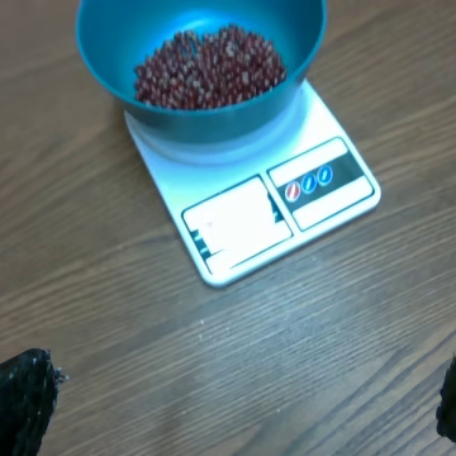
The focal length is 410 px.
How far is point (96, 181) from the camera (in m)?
0.346
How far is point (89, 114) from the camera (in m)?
0.372
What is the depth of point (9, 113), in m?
0.376
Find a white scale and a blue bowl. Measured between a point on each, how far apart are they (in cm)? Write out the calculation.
White scale: at (281, 184), depth ~ 31.7 cm
Blue bowl: at (126, 27), depth ~ 31.8 cm
Offset in the image plane ~ 17.2 cm
Depth offset = 31.8 - 31.7 = 0.1 cm
Distance = sqrt(offset in the image plane**2 + depth offset**2) = sqrt(17.2**2 + 0.1**2) = 17.2 cm
